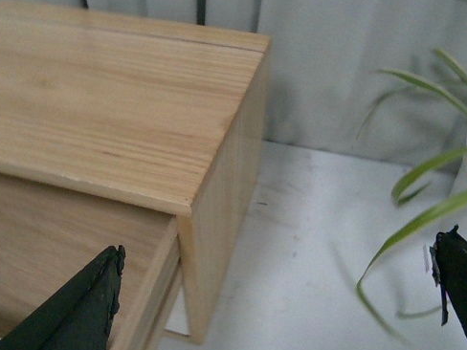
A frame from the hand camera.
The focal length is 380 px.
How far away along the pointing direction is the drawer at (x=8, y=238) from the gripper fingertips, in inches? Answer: About 6.4 in along the axis.
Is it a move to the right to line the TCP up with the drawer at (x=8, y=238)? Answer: No
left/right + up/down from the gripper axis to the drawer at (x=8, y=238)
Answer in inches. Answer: It's 7.6 in to the left and 5.6 in down.
